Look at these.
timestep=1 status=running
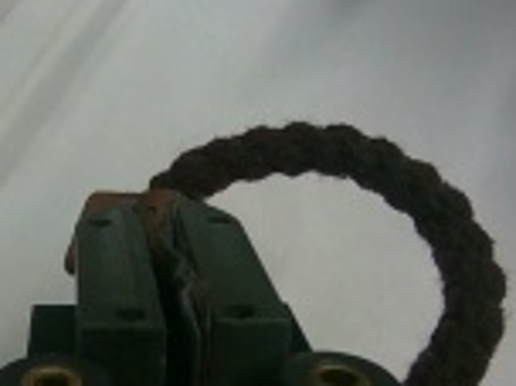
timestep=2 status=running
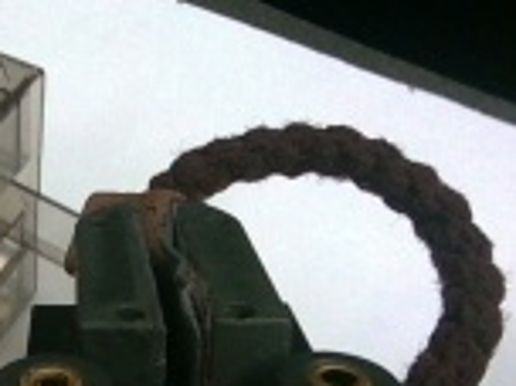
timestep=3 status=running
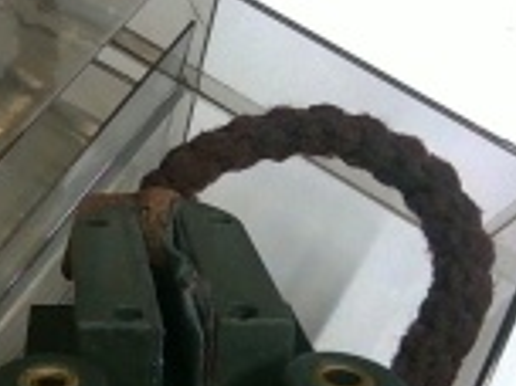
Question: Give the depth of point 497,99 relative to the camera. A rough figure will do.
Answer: 9in.

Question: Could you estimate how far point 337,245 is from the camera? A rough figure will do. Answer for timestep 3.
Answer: 7in.

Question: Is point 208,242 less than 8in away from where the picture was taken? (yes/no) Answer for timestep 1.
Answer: Yes.

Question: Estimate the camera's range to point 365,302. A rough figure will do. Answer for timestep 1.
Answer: 8in.

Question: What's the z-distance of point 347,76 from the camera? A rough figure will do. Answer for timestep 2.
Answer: 15in.

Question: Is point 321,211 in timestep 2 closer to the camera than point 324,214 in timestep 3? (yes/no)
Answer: No.

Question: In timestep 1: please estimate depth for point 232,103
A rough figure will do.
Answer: 9in.

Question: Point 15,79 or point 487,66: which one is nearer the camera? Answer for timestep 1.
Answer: Point 15,79.

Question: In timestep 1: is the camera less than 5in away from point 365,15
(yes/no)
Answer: No.

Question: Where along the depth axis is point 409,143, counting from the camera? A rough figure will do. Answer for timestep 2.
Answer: 14in.

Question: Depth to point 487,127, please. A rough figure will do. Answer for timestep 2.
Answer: 15in.

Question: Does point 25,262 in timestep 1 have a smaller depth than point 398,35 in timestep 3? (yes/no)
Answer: Yes.

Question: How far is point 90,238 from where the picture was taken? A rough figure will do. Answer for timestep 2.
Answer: 4in.

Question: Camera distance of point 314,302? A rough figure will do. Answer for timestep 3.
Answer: 7in.

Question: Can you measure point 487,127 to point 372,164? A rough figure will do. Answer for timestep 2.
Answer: 11in.

